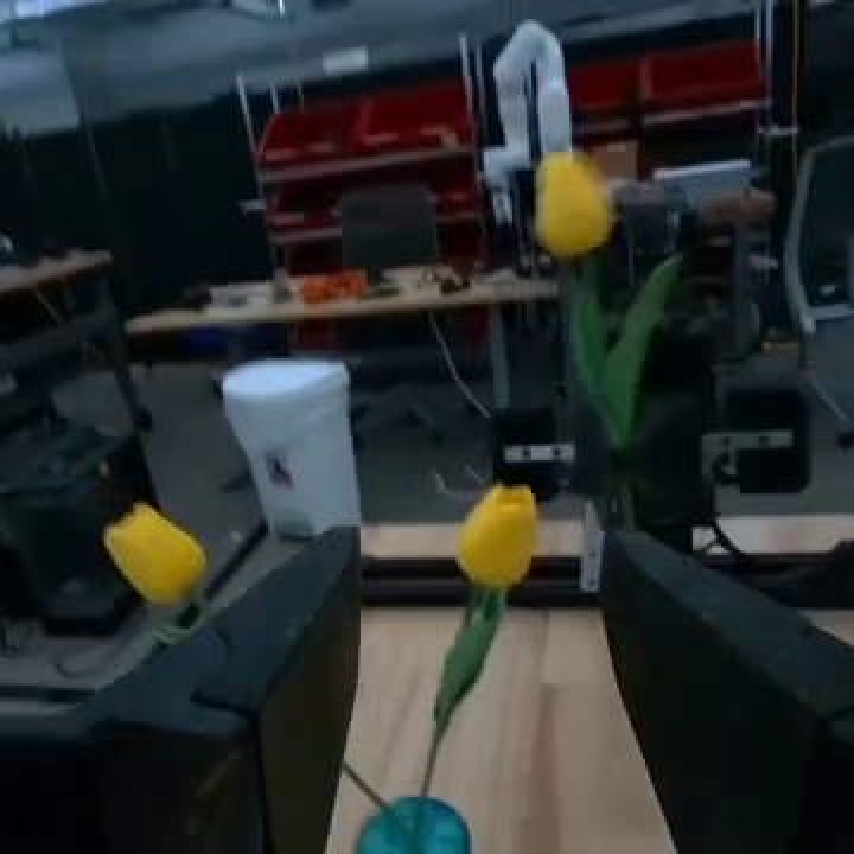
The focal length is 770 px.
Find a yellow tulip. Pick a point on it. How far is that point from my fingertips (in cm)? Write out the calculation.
Where the fingertips would meet: at (493, 568), depth: about 11.0 cm
Yellow tulip: at (499, 532), depth: about 32.2 cm
Forward = object depth - fingertip depth = 32.2 - 11.0 = 21.2 cm
Right of the fingertips: about 2.2 cm
Down from the fingertips: about 2.2 cm
Total distance = sqrt(forward^2 + right^2 + down^2) = sqrt(21.2^2 + 2.2^2 + 2.2^2) = 21.4 cm
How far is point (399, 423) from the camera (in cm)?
365.2
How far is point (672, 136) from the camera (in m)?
3.67
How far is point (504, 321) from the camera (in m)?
2.95
